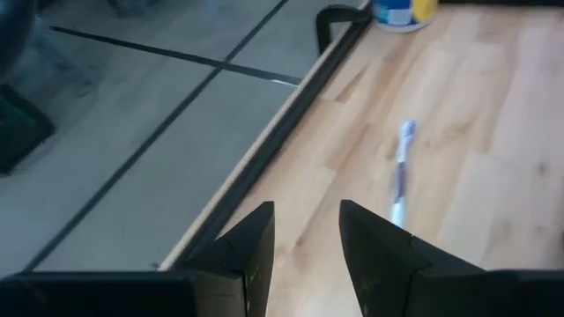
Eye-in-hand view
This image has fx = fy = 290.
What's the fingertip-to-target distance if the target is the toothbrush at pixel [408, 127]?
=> Approx. 327 mm.
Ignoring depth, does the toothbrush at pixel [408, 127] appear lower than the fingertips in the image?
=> No.
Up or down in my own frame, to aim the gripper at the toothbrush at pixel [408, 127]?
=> Down.
